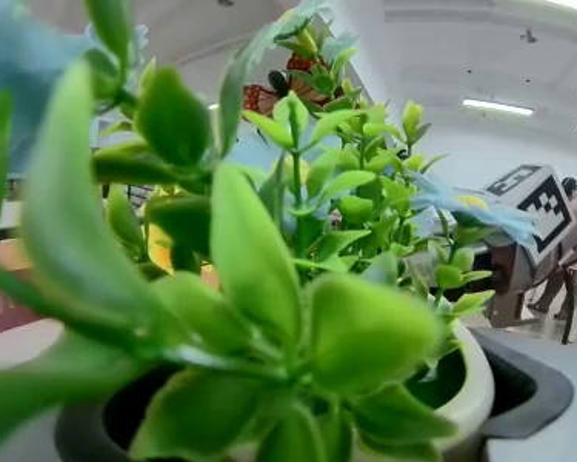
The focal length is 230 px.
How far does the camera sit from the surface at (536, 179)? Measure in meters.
about 0.12m
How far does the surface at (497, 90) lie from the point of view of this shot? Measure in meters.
about 2.63m
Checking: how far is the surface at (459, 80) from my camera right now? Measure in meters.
about 2.90m
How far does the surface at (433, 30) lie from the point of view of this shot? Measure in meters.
about 2.12m
